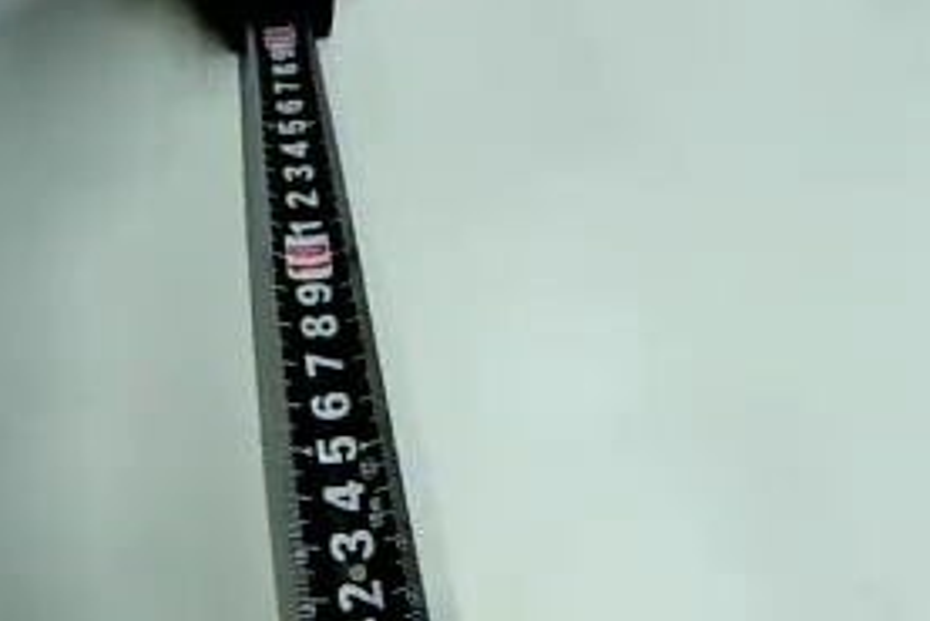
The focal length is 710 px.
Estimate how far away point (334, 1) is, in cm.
25.3
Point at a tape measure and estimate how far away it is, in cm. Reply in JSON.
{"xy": [350, 572], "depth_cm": 12.5}
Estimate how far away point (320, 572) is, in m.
0.125
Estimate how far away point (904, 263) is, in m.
0.176
